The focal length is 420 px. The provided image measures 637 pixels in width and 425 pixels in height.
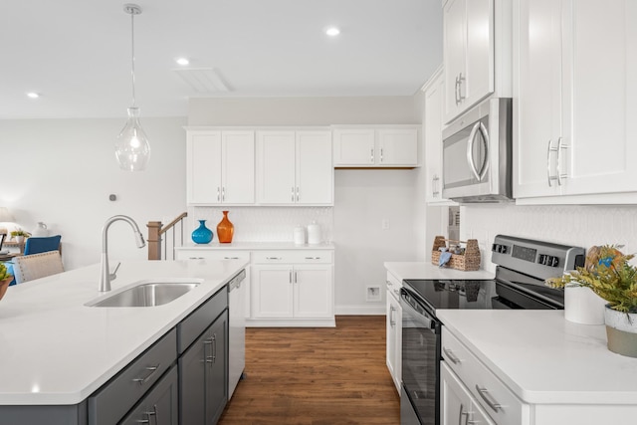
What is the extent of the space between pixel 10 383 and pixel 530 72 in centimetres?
195

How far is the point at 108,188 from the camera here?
244 inches

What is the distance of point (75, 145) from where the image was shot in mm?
6191

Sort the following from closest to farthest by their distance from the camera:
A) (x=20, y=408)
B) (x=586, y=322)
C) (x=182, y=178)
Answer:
1. (x=20, y=408)
2. (x=586, y=322)
3. (x=182, y=178)

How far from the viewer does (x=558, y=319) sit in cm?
154

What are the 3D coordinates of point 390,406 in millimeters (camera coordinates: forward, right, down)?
(2777, 478, 1286)

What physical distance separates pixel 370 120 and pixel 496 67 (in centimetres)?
326

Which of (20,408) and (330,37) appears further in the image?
(330,37)

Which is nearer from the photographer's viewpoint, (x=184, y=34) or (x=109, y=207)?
(x=184, y=34)

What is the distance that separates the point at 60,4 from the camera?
9.06 ft

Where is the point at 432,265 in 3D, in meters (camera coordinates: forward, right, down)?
(3.03, 0.82, 0.38)

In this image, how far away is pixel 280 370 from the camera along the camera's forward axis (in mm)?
3383

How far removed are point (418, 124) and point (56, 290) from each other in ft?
12.7

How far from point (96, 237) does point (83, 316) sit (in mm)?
5110

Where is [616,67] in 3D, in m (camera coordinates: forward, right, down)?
(1.14, 0.81, -0.40)

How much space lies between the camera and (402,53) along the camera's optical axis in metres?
3.65

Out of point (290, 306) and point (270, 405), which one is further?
point (290, 306)

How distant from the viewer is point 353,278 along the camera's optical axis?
16.9 ft

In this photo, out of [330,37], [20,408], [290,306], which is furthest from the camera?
[290,306]

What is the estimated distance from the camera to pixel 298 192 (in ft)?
15.8

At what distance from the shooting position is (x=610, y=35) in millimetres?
1165

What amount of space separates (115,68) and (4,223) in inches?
146

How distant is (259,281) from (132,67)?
7.96 ft
